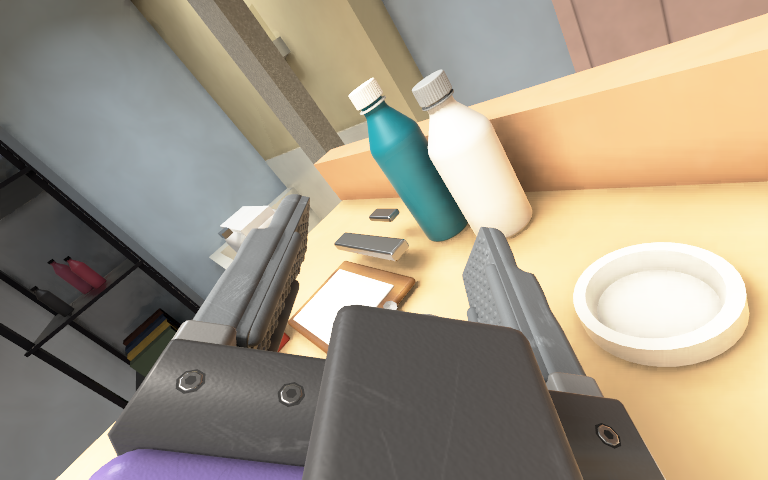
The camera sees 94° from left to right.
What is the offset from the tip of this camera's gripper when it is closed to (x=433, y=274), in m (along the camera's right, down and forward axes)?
(0.048, 0.036, 0.208)

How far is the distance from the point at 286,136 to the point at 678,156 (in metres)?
2.234

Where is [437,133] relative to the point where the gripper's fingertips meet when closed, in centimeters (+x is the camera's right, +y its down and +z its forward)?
(4.2, -8.9, 14.4)

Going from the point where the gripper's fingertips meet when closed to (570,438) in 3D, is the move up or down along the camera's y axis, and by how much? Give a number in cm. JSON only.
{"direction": "down", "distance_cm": 3.8}

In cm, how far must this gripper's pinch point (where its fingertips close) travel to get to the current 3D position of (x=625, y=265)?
17.6

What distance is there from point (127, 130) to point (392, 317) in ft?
9.638

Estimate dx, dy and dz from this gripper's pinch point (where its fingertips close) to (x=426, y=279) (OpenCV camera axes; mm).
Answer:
(41, 41, 208)

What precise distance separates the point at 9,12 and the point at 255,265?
3.092 m

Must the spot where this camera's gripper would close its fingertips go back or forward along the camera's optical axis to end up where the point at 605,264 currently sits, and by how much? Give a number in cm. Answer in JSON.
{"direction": "forward", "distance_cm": 7.8}

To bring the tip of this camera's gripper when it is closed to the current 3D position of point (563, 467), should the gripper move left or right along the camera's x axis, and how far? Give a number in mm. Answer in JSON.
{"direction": "right", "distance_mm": 17}

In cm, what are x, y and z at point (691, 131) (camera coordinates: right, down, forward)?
(21.0, -7.4, 24.4)

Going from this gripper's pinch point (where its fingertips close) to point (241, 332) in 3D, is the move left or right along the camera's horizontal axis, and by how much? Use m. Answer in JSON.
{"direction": "left", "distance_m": 0.037}

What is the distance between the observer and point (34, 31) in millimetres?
2070

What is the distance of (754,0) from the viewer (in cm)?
60.3

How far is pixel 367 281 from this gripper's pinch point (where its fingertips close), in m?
0.247

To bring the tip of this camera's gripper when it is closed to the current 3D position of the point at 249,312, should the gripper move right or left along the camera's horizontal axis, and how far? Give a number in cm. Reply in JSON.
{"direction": "left", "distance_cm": 3.8}

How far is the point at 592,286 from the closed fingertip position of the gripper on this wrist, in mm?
158

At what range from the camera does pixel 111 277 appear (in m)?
2.028

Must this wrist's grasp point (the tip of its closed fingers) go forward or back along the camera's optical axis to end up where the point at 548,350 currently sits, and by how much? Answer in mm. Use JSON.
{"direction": "back", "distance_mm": 61}

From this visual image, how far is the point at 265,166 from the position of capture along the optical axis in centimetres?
286.1
